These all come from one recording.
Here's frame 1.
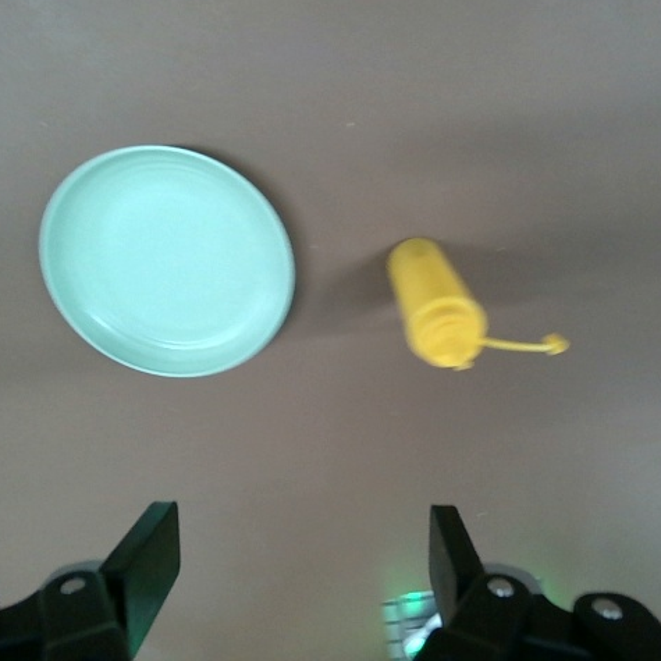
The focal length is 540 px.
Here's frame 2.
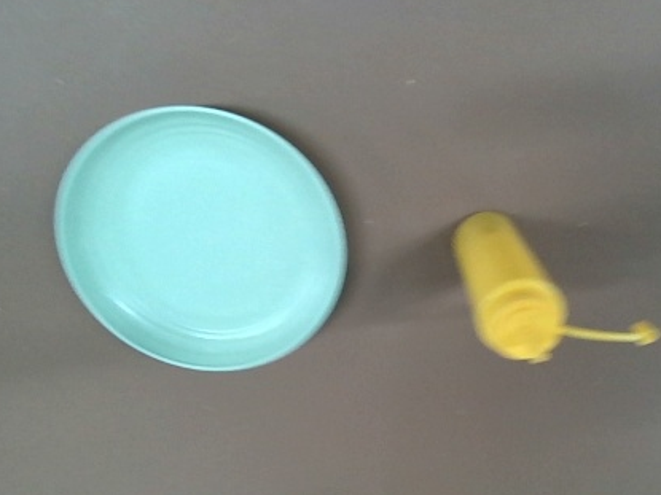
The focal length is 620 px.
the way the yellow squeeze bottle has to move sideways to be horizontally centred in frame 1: left.
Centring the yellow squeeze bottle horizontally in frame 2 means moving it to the left.
